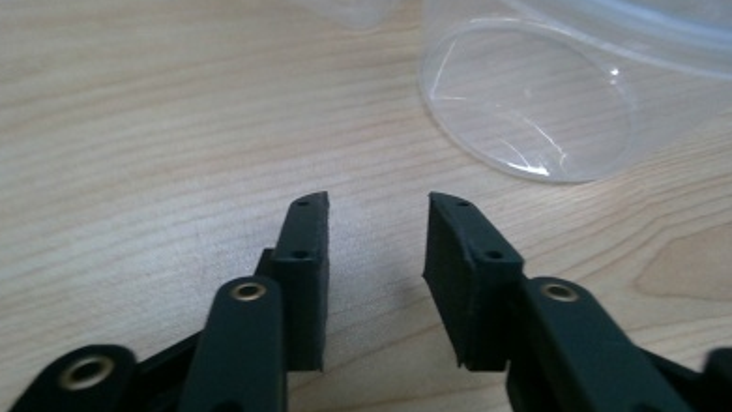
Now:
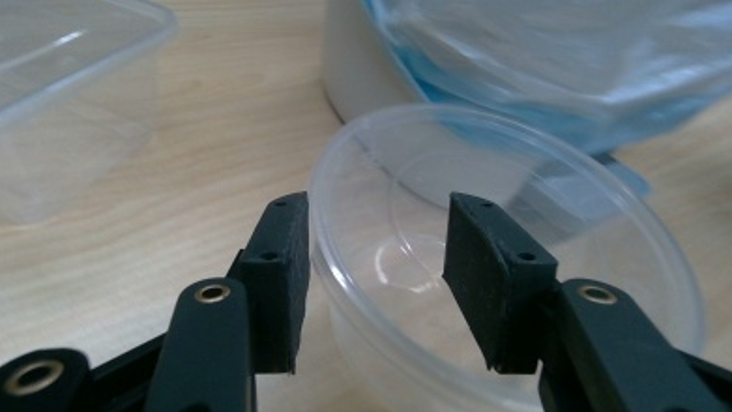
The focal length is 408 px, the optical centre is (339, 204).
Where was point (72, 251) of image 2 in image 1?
[406, 56]
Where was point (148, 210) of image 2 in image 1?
[463, 26]
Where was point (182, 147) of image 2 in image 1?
out of view
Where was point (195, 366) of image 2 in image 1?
on the gripper
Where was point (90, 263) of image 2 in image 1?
[427, 67]
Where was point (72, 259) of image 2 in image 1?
[408, 62]
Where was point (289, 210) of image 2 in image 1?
on the gripper
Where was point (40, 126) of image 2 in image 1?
out of view
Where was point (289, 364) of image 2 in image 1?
on the gripper
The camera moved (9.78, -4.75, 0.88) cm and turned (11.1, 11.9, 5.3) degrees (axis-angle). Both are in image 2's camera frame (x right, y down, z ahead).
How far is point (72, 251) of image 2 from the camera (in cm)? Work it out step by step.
In image 1: (406, 56)
Lens distortion: small
Without the rotation = (406, 56) rotated by (-11.1, -11.9, -5.3) degrees = (310, 140)
Shift in x = 310 − 72 = 238 px
Pixels from centre = 310 − 339 = -29 px
Depth = (focal length × move right − pixels from centre × move ahead) ÷ shift = (408 × 9.78 − (-29) × 0.88) ÷ 238 = (3990.24 − (-25.52)) ÷ 238 = 4015.76 ÷ 238 = 16.9 cm
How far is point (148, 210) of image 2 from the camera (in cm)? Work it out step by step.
In image 1: (463, 26)
Lens distortion: small
Without the rotation = (463, 26) rotated by (-11.1, -11.9, -5.3) degrees = (358, 113)
Shift in x = 358 − 148 = 210 px
Pixels from centre = 358 − 339 = 19 px
Depth = (focal length × move right − pixels from centre × move ahead) ÷ shift = (408 × 9.78 − 19 × 0.88) ÷ 210 = (3990.24 − 16.72) ÷ 210 = 3973.52 ÷ 210 = 18.9 cm
